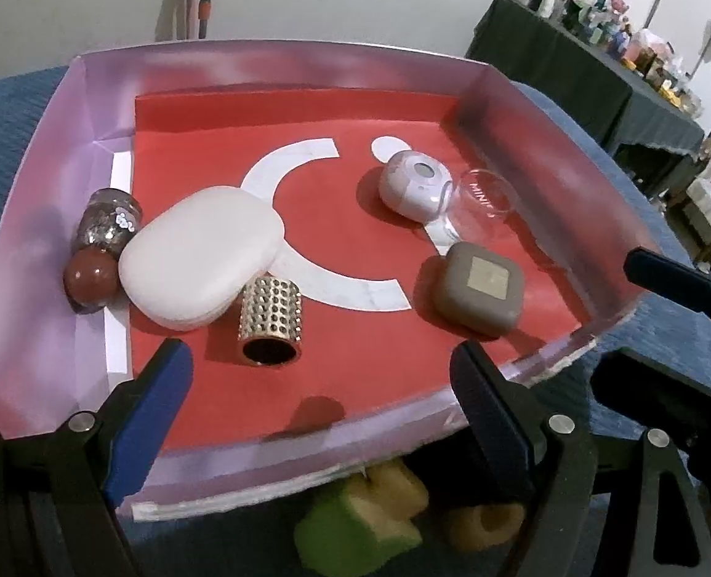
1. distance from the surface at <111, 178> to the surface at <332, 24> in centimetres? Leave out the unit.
112
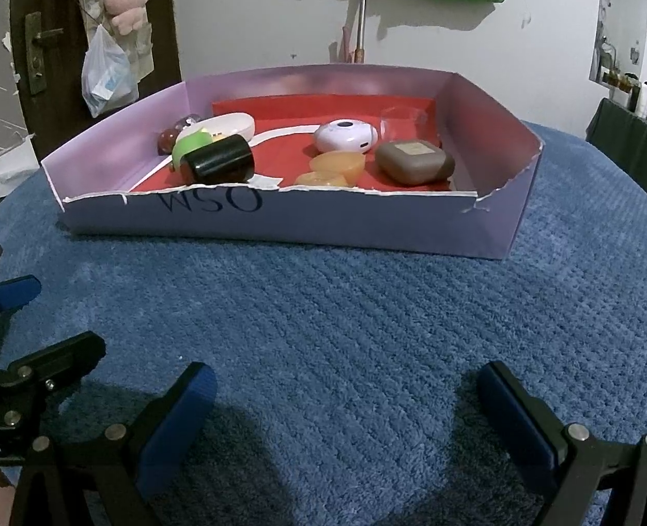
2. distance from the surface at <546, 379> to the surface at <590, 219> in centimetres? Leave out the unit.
17
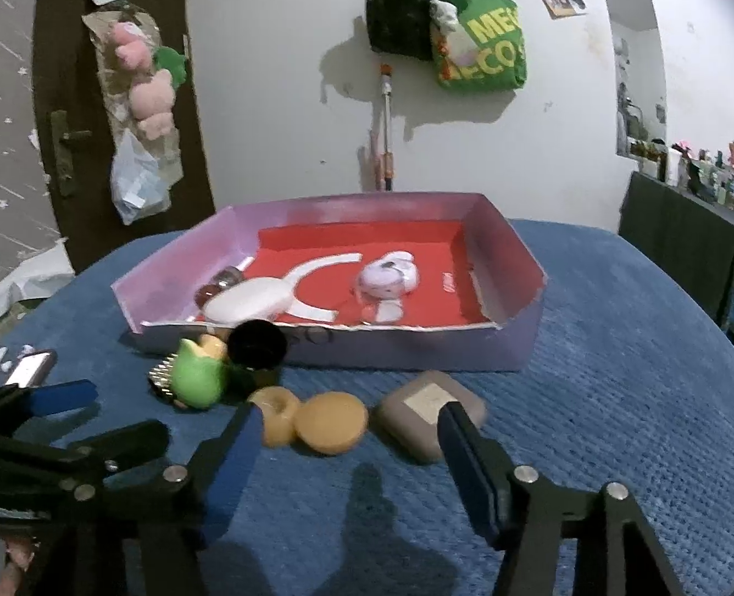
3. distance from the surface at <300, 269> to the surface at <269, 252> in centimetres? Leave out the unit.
8
